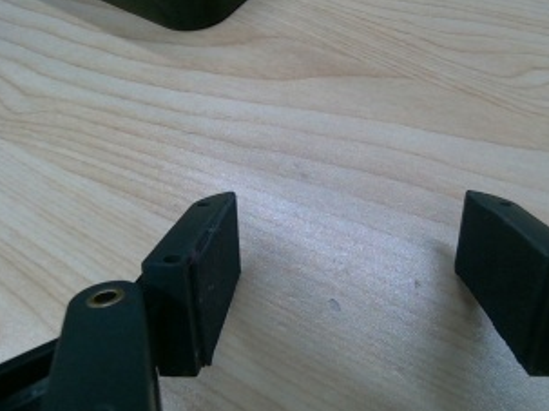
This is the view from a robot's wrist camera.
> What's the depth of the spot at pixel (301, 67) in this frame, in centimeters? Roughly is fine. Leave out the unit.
14
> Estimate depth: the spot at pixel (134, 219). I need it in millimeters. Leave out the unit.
121
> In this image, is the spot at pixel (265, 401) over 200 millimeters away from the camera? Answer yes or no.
no
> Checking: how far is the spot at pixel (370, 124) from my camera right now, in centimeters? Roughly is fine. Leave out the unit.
13
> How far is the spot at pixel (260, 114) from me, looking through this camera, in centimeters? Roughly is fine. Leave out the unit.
14
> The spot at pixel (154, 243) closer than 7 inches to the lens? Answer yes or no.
yes
